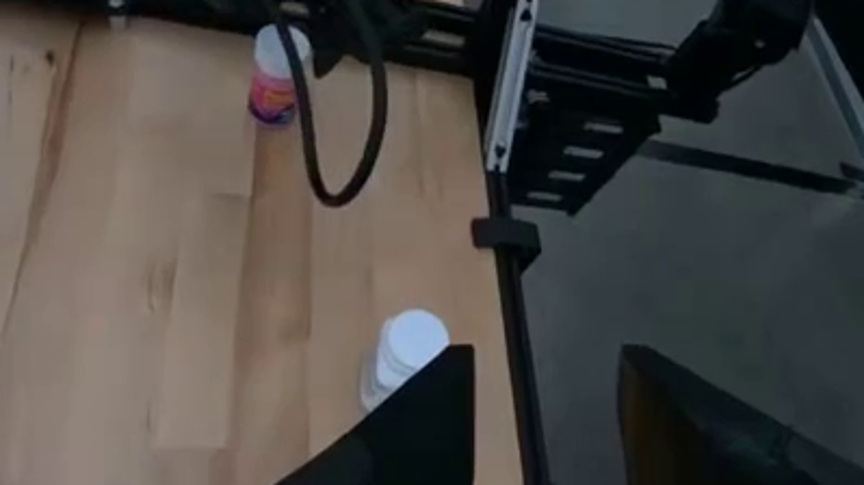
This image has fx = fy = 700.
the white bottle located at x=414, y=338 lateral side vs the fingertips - left
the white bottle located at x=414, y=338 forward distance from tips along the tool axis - 11.4 inches
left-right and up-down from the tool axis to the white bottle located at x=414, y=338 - 2.2 inches left; 5.4 inches down
